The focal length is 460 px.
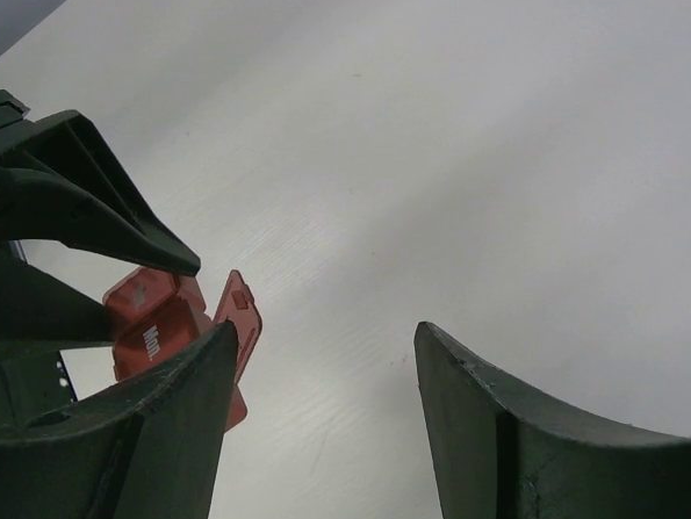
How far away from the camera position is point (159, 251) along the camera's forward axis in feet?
0.580

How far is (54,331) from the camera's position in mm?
170

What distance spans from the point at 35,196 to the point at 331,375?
0.885 ft

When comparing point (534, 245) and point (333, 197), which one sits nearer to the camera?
point (534, 245)

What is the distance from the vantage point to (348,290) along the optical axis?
366mm

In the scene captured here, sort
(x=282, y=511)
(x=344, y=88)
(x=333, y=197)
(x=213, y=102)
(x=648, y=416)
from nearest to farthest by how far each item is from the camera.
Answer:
(x=648, y=416) < (x=282, y=511) < (x=333, y=197) < (x=344, y=88) < (x=213, y=102)

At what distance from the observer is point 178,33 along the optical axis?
49.8cm

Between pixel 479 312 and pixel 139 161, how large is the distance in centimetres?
36.2

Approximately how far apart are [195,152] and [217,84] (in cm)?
7.7

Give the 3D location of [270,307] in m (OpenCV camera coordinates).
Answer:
(-0.063, 0.040, 0.381)

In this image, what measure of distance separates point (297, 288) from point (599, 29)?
1.052 ft

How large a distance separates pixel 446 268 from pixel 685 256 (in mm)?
159

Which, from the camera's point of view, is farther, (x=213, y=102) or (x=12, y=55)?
(x=12, y=55)

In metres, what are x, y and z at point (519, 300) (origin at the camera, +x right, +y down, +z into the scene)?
(0.126, 0.030, 0.330)

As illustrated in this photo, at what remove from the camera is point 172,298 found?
7.53 inches

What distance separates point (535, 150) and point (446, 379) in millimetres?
299

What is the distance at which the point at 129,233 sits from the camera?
15.9cm

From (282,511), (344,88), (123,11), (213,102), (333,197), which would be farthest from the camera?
(123,11)

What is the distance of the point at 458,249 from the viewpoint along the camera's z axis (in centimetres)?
35.2

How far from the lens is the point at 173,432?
8.6cm

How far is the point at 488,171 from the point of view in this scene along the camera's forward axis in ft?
1.187

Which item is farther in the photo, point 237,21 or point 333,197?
point 237,21

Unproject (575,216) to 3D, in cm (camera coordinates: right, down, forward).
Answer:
(16.8, -3.1, 33.5)
